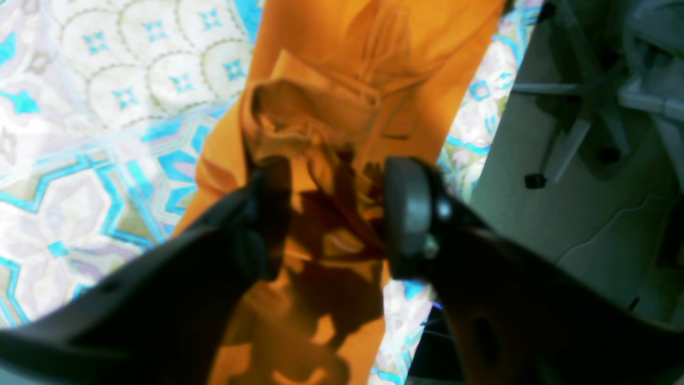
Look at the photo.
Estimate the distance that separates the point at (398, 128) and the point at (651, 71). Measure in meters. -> My estimate is 1.079 m.
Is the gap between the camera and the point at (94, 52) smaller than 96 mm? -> nope
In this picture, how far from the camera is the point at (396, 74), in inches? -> Roughly 6.1 in from the viewpoint.
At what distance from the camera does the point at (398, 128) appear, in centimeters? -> Roughly 17.7 cm.
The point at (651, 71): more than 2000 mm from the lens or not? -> nope
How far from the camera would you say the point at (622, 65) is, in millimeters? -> Somewhere near 1038 mm.
